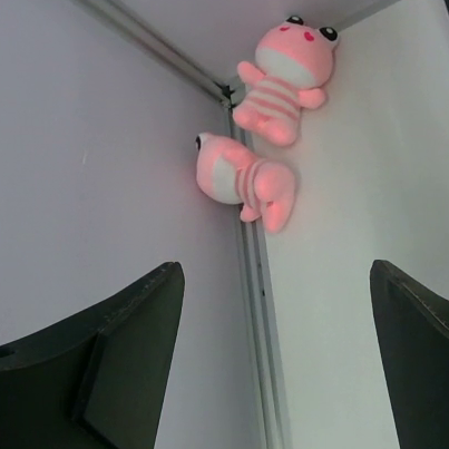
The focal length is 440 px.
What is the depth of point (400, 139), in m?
0.575
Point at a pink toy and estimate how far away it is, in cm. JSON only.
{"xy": [294, 54], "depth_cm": 61.5}
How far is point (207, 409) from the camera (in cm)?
55.6
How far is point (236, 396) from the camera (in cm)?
60.9
